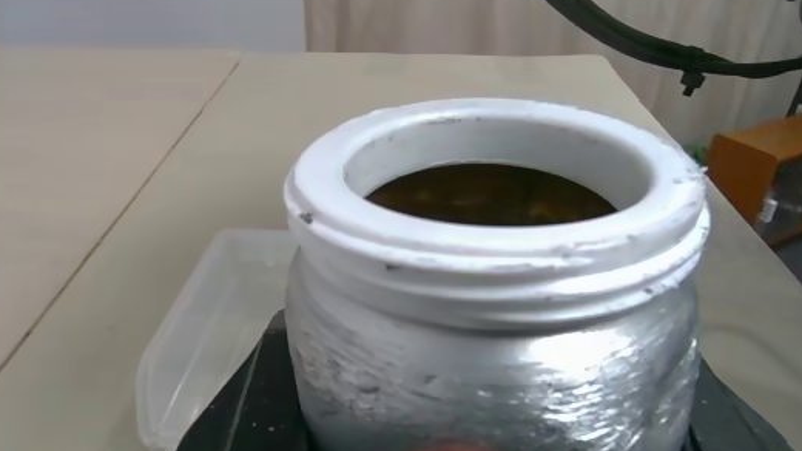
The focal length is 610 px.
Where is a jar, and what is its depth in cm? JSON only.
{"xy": [534, 343], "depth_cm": 5.3}
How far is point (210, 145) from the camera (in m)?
0.460
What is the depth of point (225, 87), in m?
0.566
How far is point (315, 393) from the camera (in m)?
0.062
